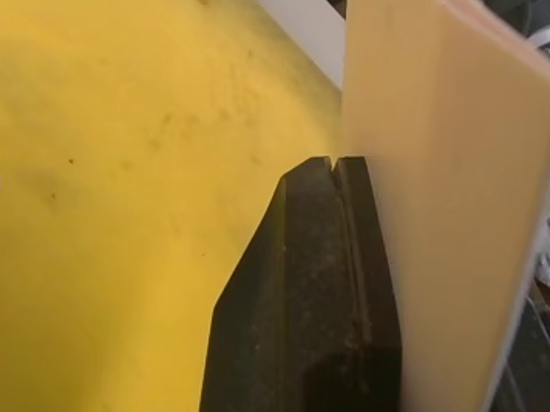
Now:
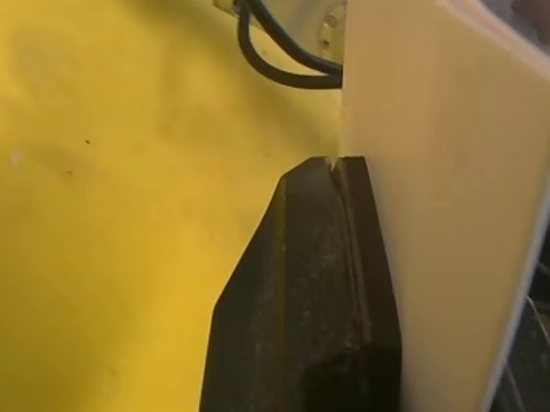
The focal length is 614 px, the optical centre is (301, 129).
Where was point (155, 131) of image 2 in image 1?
[141, 144]
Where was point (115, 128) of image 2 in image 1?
[99, 143]
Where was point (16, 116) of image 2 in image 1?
out of view
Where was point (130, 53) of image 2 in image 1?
[112, 61]
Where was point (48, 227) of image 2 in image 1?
[34, 256]
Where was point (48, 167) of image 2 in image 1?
[31, 191]
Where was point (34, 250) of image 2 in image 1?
[20, 283]
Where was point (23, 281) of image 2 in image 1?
[10, 318]
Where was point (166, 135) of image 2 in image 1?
[152, 146]
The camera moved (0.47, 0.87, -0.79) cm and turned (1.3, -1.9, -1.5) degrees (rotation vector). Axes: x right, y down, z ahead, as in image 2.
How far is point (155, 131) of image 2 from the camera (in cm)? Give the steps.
Same point in image 1: (141, 144)
Lens distortion: small
Without the rotation = (141, 144) rotated by (-1.3, 1.9, 1.5) degrees = (162, 154)
Disparity in y = 154 - 131 = 23 px
Pixels from centre = 154 - 129 = 25 px
Depth = (focal length * move down - pixels from centre * move ahead) / disparity = (614 * 0.87 - 25 * (-0.79)) / 23 = (534.18 - (-19.75)) / 23 = 553.93 / 23 = 24.1 cm
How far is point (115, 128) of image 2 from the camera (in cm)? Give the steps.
Same point in image 1: (99, 143)
Lens distortion: small
Without the rotation = (99, 143) rotated by (-1.3, 1.9, 1.5) degrees = (121, 152)
Disparity in y = 152 - 128 = 24 px
Pixels from centre = 152 - 129 = 23 px
Depth = (focal length * move down - pixels from centre * move ahead) / disparity = (614 * 0.87 - 23 * (-0.79)) / 24 = (534.18 - (-18.17)) / 24 = 552.35 / 24 = 23.0 cm
